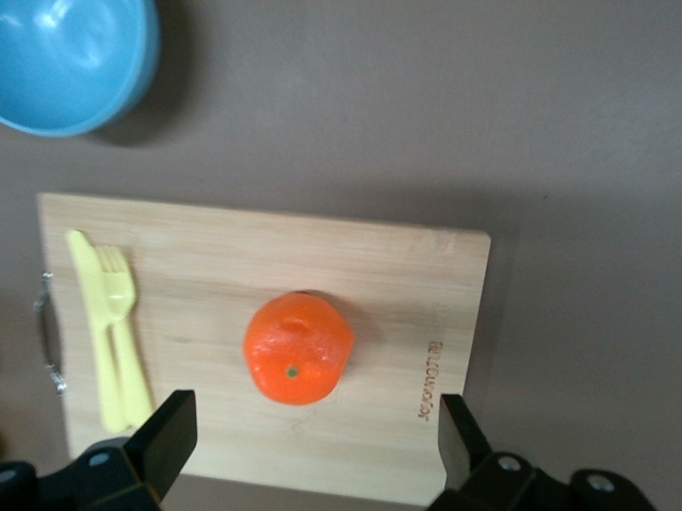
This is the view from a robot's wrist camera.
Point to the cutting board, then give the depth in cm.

(224, 287), 31.3 centimeters

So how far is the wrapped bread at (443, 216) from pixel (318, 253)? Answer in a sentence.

No wrapped bread in view, so I can't say.

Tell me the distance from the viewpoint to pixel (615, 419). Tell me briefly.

Depth: 33.2 centimeters.

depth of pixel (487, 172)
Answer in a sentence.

It's 28.9 centimeters away.

